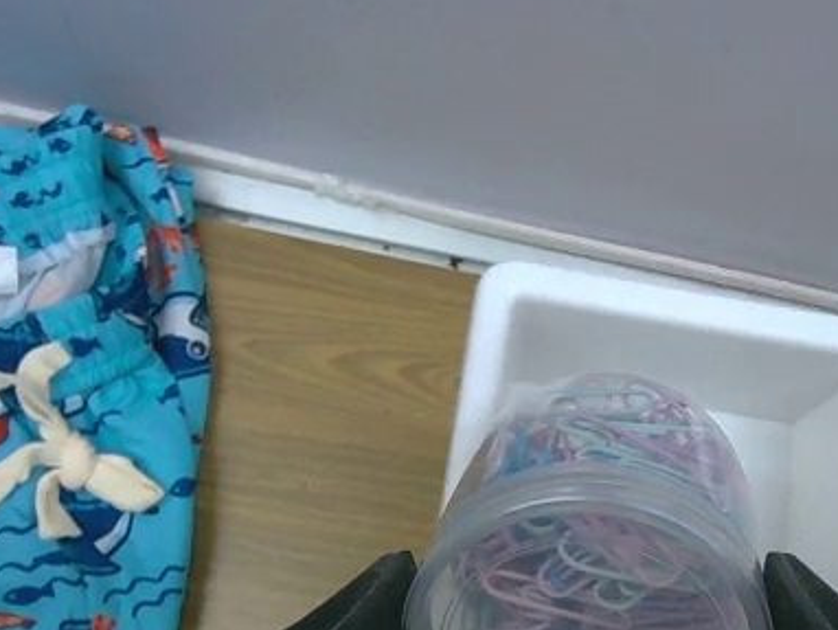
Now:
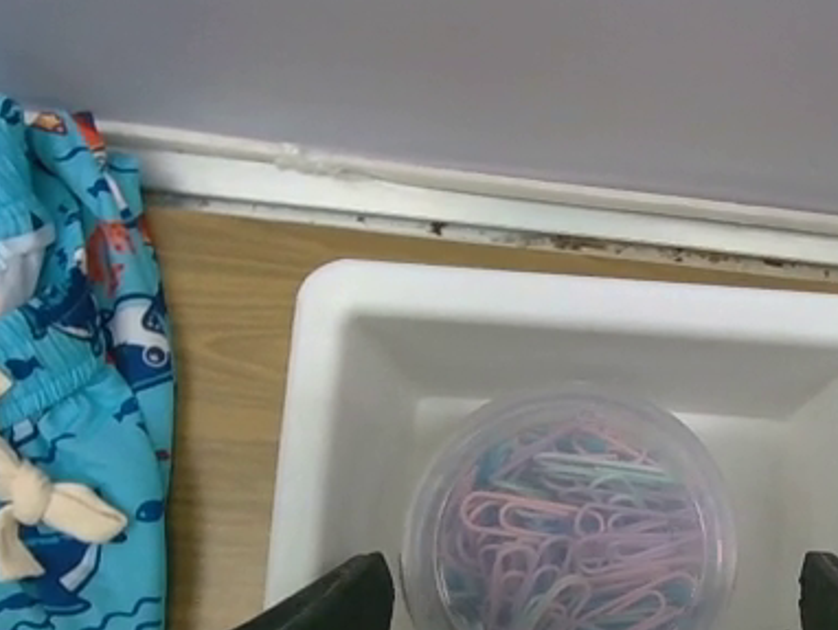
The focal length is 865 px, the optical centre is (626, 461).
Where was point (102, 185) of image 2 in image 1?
[163, 193]
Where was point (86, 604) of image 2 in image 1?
[117, 567]
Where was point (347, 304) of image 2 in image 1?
[516, 292]
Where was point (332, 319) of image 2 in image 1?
[505, 303]
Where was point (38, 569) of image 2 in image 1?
[76, 531]
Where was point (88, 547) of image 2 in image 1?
[122, 515]
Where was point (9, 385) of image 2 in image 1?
[69, 361]
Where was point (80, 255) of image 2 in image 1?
[142, 252]
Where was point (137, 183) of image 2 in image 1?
[190, 195]
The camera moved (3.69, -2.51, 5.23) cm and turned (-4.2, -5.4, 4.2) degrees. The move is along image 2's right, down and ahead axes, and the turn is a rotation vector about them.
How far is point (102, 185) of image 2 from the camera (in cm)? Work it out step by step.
In image 1: (163, 193)
Lens distortion: too large to triangulate
Depth ≈ 39.2 cm
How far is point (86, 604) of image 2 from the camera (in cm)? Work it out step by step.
In image 1: (117, 567)
Lens distortion: small
Without the rotation = (117, 567) rotated by (4.2, 5.4, -4.2) degrees = (231, 532)
Shift in x = 231 - 86 = 145 px
Pixels from centre = 231 - 626 = -395 px
Depth = (focal length * move right - pixels from centre * move ahead) / shift = (865 * 3.69 - (-395) * 5.23) / 145 = (3191.85 - (-2065.85)) / 145 = 5257.7 / 145 = 36.3 cm
